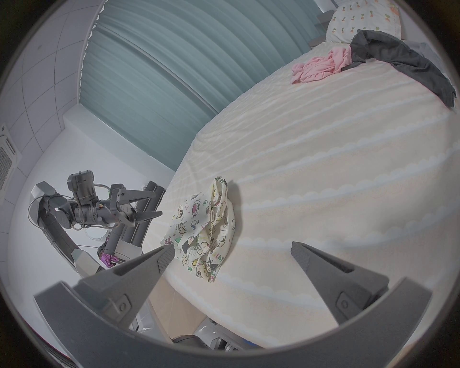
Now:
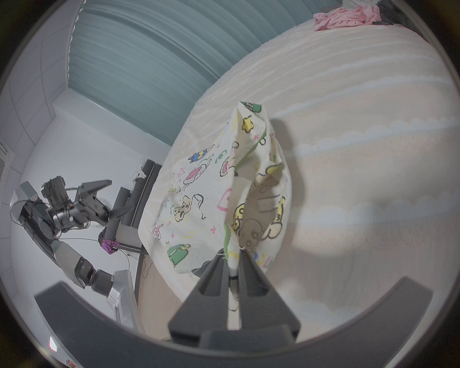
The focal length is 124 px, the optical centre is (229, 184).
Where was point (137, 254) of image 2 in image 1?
hidden
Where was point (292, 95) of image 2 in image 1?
[250, 166]
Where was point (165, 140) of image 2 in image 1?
[168, 164]
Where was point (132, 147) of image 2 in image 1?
[136, 169]
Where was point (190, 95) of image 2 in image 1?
[191, 126]
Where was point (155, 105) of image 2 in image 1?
[159, 132]
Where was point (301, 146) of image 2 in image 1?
[243, 205]
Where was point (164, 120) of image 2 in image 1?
[167, 146]
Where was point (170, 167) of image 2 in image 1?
[173, 197]
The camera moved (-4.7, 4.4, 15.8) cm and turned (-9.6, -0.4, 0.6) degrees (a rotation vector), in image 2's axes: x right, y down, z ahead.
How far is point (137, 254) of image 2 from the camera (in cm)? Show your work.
Match in image 1: hidden, so can't triangulate
Estimated depth ≈ 168.9 cm
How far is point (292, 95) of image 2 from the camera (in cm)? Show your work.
Match in image 1: (250, 166)
Lens distortion: too large to triangulate
Estimated depth ≈ 16.8 cm
